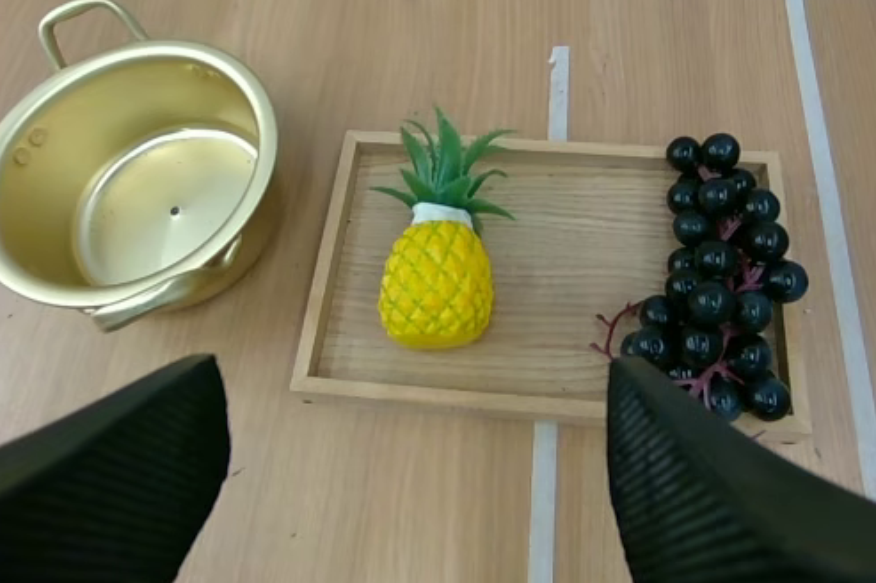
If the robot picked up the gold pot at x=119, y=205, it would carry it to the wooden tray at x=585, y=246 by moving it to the right in the frame.
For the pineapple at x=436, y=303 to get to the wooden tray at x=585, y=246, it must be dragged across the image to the right.
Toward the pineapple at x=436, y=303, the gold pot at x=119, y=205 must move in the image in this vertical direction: down.
